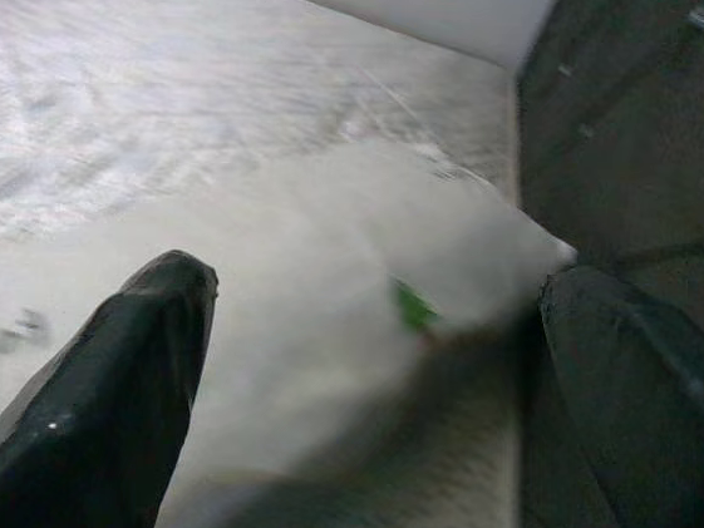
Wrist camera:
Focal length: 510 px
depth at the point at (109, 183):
63.7 cm
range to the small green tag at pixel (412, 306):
40.2 cm
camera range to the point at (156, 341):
7.0 cm
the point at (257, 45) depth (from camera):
103.4 cm
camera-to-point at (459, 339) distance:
42.5 cm
